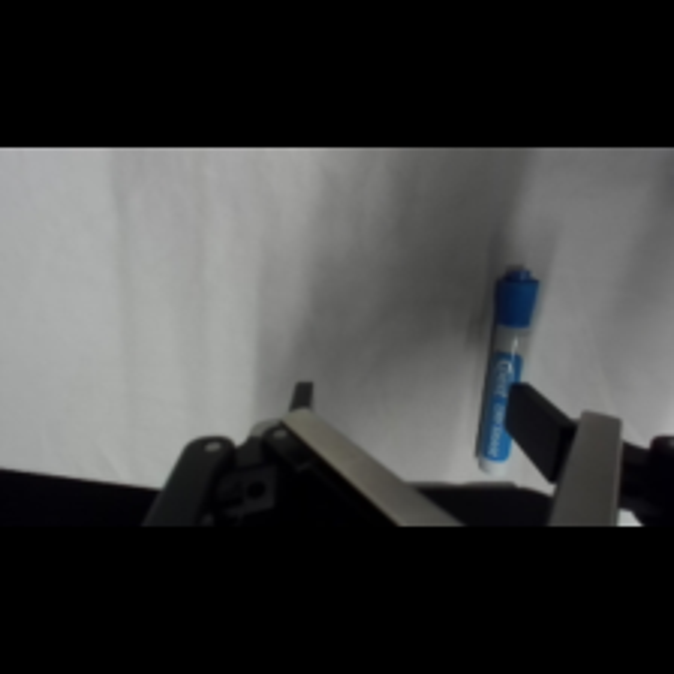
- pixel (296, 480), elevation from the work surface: 12.9 centimeters
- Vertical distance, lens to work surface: 20.6 centimeters
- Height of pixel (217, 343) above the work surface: 0.0 centimeters
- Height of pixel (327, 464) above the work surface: 13.2 centimeters
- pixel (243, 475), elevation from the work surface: 12.7 centimeters
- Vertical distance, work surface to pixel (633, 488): 11.8 centimeters
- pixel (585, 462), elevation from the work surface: 12.8 centimeters
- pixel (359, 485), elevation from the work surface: 14.0 centimeters
